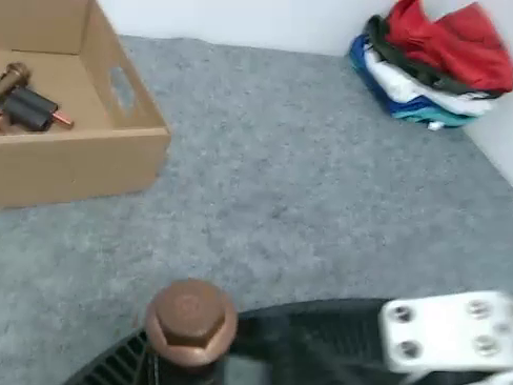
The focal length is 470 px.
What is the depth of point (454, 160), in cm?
63.2
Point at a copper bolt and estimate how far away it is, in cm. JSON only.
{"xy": [191, 316], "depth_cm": 10.6}
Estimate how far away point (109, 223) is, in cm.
36.8
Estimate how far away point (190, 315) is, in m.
0.106
